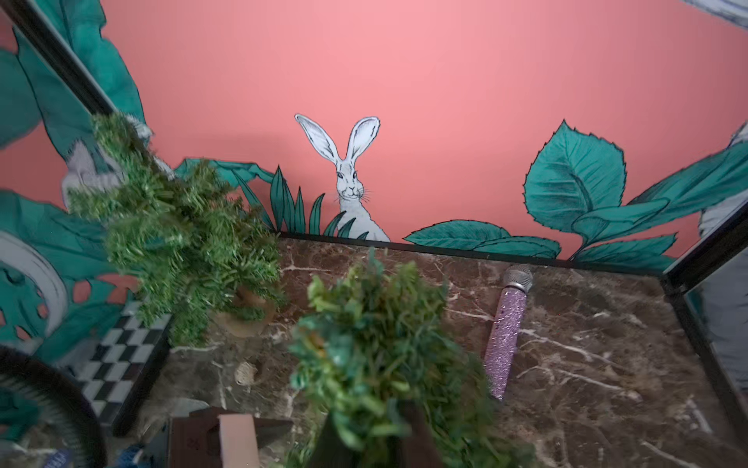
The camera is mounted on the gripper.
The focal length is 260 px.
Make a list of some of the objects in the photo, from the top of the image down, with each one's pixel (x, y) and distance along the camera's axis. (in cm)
small artificial pine tree: [189, 247], 37.7 cm
pink glitter microphone: [517, 279], 48.8 cm
black and white chessboard: [122, 369], 49.7 cm
beige seashell: [245, 374], 46.5 cm

